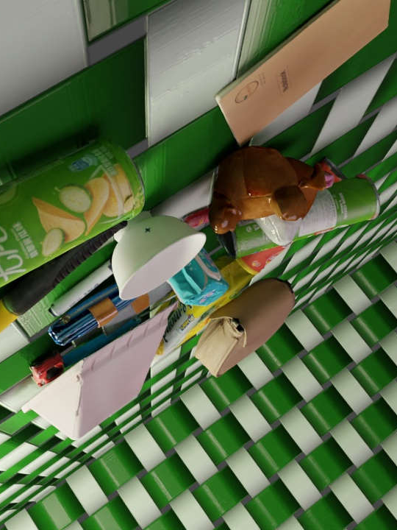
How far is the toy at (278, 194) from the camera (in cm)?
83.2
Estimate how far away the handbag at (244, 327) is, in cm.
119.2
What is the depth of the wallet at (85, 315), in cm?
87.4
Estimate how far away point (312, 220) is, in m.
1.062
